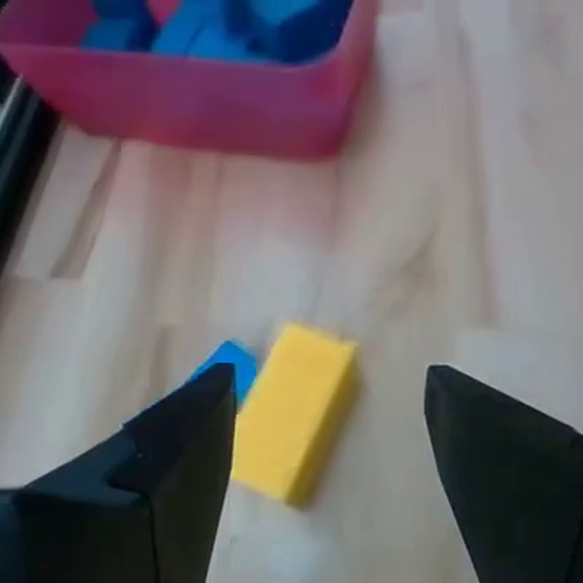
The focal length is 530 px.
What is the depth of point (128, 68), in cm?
25.0
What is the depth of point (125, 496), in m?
0.056
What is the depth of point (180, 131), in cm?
28.6
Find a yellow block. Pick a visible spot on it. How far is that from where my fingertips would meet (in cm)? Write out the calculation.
Where the fingertips would meet: pixel (335, 387), depth ~ 11.0 cm
Yellow block: pixel (297, 410), depth ~ 18.9 cm
Forward = object depth - fingertip depth = 18.9 - 11.0 = 7.9 cm
Right of the fingertips ~ -0.6 cm
Down from the fingertips ~ 2.2 cm
Straight-line distance = sqrt(forward**2 + right**2 + down**2) = sqrt(7.9**2 + (-0.6)**2 + 2.2**2) = 8.2 cm
